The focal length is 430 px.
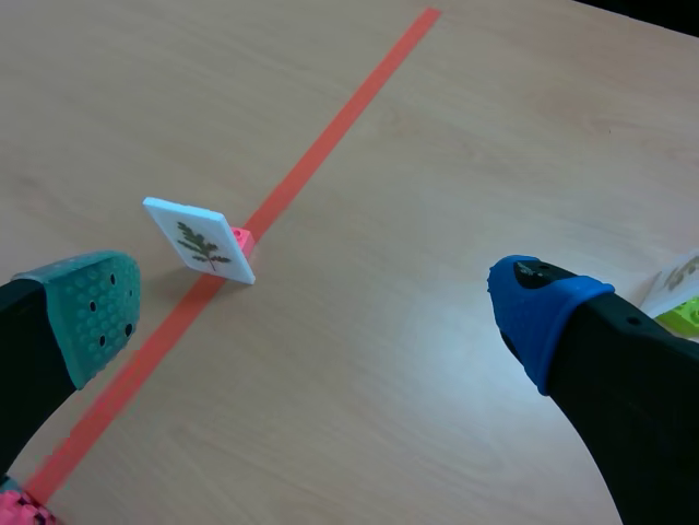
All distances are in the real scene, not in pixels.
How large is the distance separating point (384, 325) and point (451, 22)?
38.5 cm

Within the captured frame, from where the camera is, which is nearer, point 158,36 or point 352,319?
point 352,319

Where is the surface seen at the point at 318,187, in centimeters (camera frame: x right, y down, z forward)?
(-3.6, -6.8, 40.3)

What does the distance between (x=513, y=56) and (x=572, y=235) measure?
23.3 cm

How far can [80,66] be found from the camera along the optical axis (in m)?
0.468

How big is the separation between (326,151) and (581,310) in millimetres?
364

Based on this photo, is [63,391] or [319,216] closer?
[63,391]

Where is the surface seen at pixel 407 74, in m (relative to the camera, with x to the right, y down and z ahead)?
(0.057, -0.204, 0.469)

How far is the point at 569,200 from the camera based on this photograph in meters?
0.405

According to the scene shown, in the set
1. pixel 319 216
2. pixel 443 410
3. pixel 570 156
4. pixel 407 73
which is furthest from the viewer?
pixel 407 73

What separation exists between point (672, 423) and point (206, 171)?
40.9 cm

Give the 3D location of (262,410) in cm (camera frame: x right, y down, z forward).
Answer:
(-7.0, 11.2, 31.8)

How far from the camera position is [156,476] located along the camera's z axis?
297 millimetres

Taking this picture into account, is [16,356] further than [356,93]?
No

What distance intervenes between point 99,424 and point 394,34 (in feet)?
1.598

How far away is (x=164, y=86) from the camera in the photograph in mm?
455

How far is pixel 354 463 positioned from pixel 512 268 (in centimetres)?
24.9

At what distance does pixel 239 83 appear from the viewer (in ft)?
1.502

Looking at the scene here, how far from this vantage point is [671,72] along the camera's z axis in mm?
478

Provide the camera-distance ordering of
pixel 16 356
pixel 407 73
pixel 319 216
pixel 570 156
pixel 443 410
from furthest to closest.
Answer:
pixel 407 73 > pixel 570 156 > pixel 319 216 > pixel 443 410 > pixel 16 356

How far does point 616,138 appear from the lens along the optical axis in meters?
0.437

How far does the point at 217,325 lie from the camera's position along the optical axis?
344 millimetres

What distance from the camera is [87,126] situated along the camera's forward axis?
1.414ft
